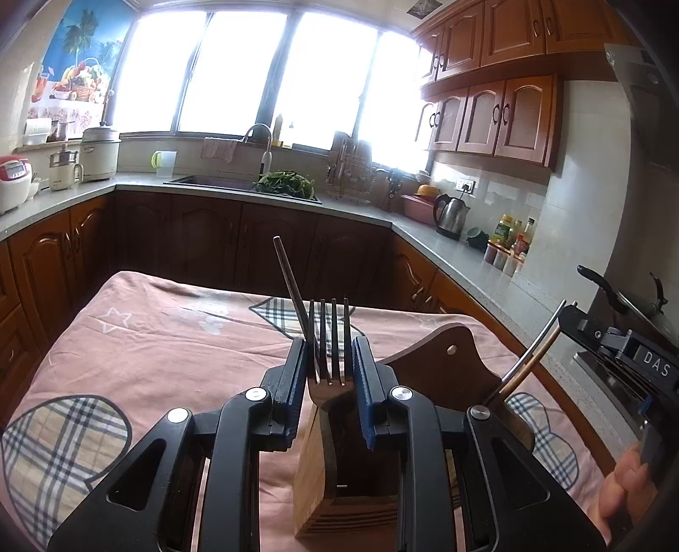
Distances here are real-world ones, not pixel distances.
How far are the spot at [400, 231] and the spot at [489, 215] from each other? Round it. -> 23 in
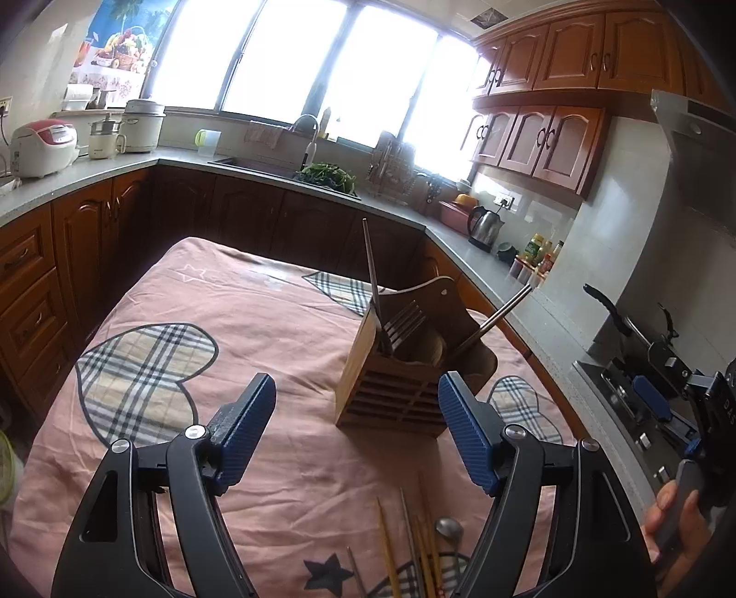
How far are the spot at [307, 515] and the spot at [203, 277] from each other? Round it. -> 16 in
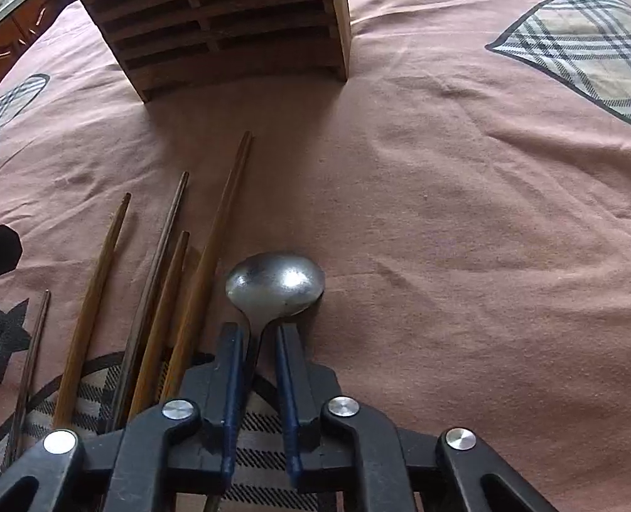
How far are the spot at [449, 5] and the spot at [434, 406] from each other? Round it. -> 11 in
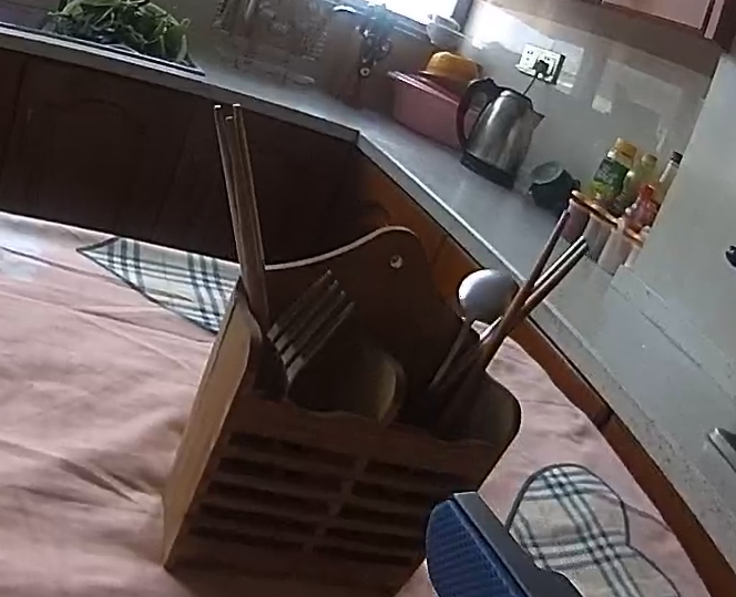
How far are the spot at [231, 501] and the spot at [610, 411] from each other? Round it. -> 22 in
